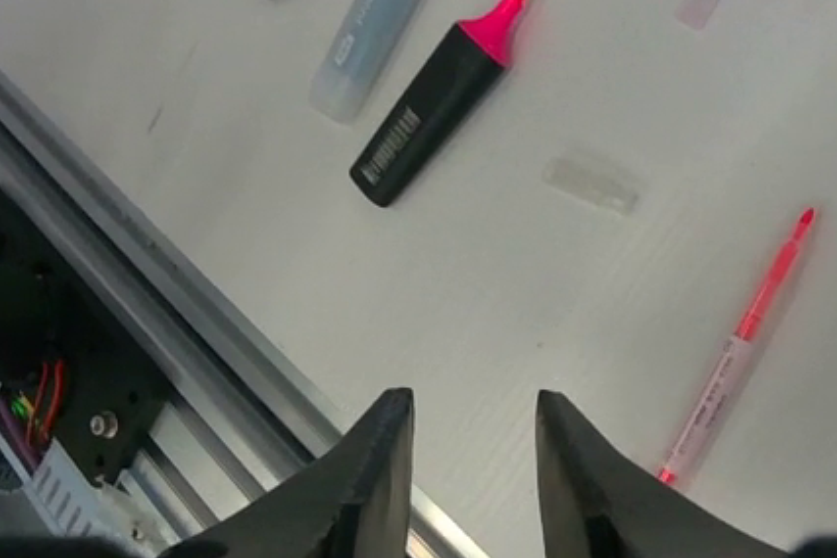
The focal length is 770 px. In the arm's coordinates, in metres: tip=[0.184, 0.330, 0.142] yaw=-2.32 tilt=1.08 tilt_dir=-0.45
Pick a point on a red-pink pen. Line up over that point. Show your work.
Red-pink pen: pixel (681, 466)
Spot straight below the gripper: (659, 407)
Offset right in the picture ≈ 0.006 m
Offset up in the picture ≈ -0.020 m
Picture right, in the arm's axes = (cos(yaw), sin(yaw)) = (cos(-2.32), sin(-2.32)) = (-0.681, -0.732)
Picture up, in the arm's axes = (-sin(yaw), cos(yaw)) = (0.732, -0.681)
Move = offset right × picture right + offset up × picture up = 0.006 × (-0.681, -0.732) + (-0.020) × (0.732, -0.681) = (-0.019, 0.009) m
New position = tip + move = (0.184, 0.330) + (-0.019, 0.009) = (0.165, 0.339) m
Distance to move = √((-0.019)² + 0.009²) = 0.021 m
Lined up to begin with (within 0.02 m)? 0.021 ≥ 0.02, so no
